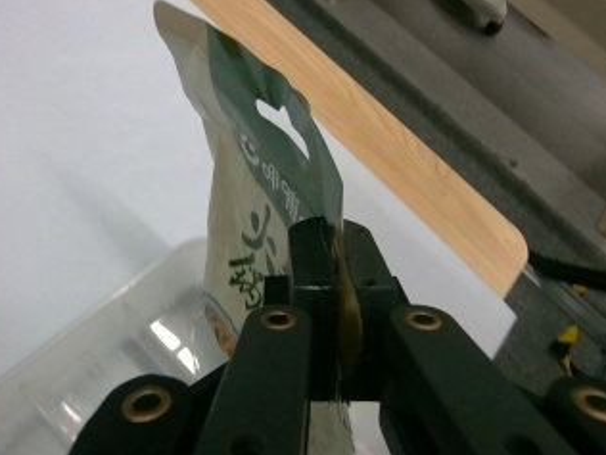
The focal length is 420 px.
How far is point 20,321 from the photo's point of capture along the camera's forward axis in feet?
0.719

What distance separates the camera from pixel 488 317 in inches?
12.28

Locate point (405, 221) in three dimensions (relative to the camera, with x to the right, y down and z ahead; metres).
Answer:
(0.080, -0.005, 0.328)

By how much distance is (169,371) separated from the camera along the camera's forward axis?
23.2 centimetres

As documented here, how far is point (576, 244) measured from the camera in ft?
4.145

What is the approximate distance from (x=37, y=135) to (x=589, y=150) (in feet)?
5.574

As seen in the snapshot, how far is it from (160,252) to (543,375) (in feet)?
3.640

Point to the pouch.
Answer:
[267, 198]

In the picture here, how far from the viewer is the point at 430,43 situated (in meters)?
1.484

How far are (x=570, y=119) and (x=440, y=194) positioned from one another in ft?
4.806

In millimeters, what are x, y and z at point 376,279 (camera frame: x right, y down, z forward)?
(14, 10, 83)

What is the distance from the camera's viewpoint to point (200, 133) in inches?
12.04

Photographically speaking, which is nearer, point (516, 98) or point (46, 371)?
point (46, 371)

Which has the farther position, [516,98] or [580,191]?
[516,98]

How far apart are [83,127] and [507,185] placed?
4.175 feet

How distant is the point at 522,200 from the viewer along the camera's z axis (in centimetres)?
127.9

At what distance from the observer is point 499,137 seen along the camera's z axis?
1.372 meters
